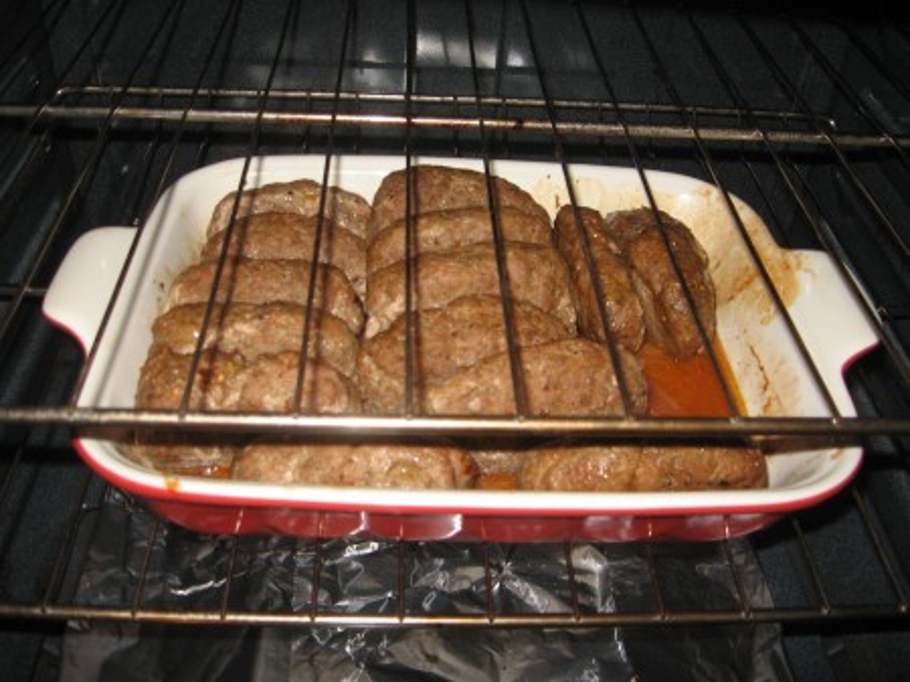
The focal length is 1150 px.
Give an estimate of the overall length of the browned meat roll at <642, 468>. Measure in centimeters. Digits only.
10.3
How wide is the dish handle at <832, 320> where the fingers would close on it? Measure in centimeters. Digits only.
3.2
What is the Euclidean distance between the dish handle at <832, 320> and the browned meat roll at <642, 468>? Measure in centimeters. Digits only.
11.3
